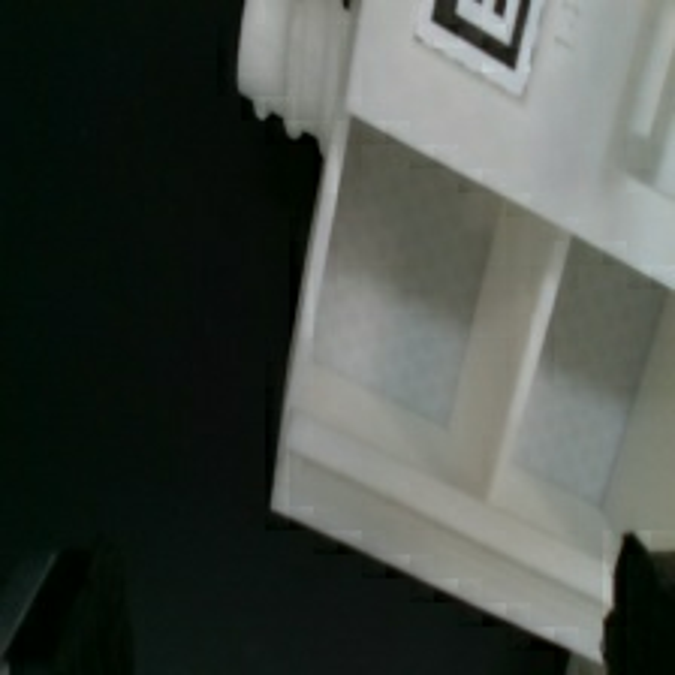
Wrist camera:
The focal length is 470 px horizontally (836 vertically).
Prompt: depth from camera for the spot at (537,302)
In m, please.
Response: 0.130

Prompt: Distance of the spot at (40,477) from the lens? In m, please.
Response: 0.182

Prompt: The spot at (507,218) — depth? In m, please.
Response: 0.161

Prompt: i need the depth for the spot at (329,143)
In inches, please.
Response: 4.8

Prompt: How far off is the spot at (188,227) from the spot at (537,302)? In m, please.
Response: 0.114

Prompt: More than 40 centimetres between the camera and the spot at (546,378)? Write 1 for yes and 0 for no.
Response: 0

